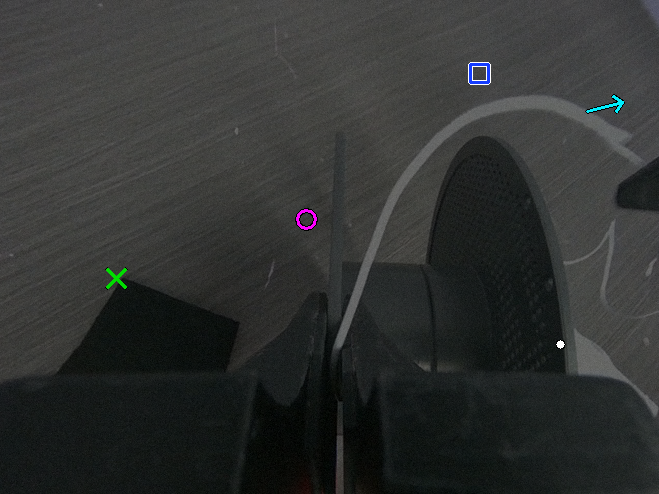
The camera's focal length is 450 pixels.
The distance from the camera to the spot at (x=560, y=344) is 5.1 inches.
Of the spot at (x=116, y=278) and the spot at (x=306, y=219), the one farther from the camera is the spot at (x=306, y=219).
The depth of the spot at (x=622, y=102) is 22.0 inches.
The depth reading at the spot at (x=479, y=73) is 19.1 inches.
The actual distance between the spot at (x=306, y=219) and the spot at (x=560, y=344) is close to 10.6 inches.
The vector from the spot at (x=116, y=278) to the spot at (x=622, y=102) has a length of 24.3 inches.
